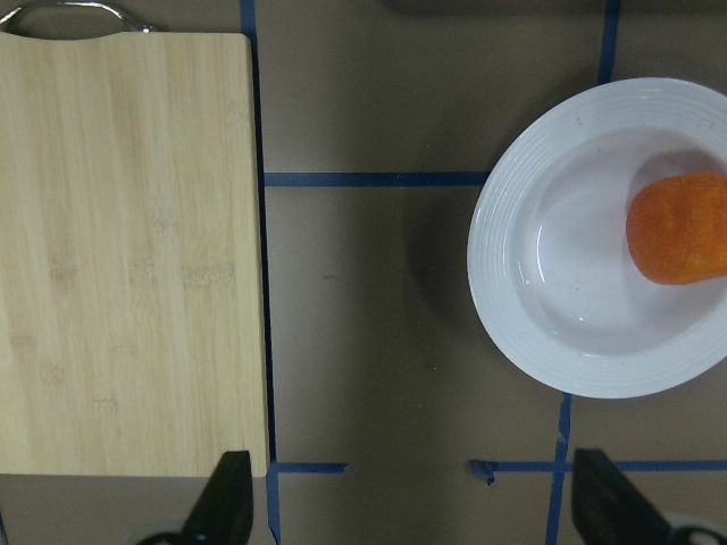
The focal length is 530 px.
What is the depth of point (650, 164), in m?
0.361
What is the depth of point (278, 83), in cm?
35.8
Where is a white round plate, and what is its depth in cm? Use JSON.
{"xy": [566, 305], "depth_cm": 39.2}
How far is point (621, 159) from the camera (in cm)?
35.9
